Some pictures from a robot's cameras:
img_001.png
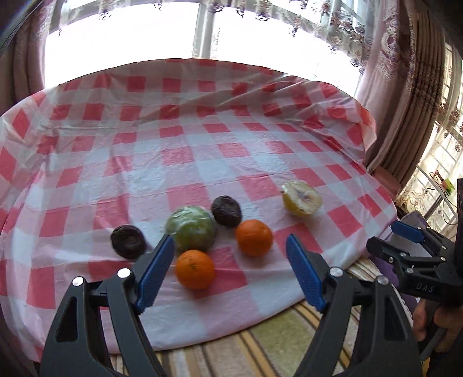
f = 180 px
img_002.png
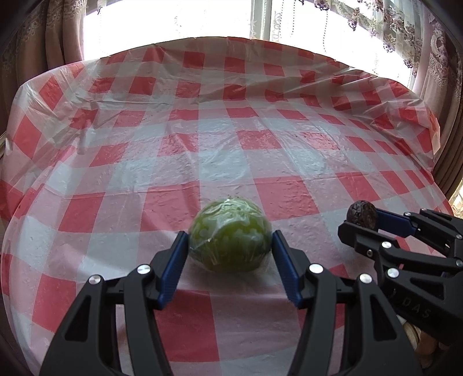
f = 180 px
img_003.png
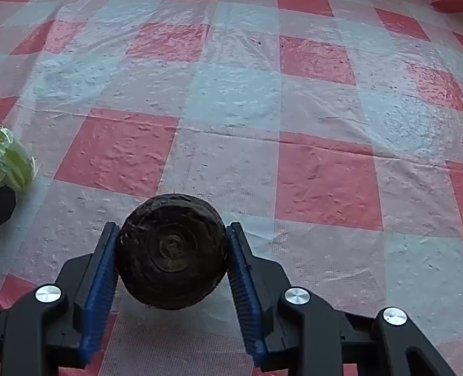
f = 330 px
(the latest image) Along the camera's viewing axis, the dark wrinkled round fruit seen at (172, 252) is 11 cm out.
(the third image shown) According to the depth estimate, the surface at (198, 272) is 11 cm from the camera.
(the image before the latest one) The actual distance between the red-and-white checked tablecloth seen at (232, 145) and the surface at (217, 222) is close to 16 cm.
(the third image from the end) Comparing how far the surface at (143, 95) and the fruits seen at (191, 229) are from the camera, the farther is the surface at (143, 95).
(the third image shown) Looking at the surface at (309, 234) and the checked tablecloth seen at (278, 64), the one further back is the checked tablecloth seen at (278, 64).
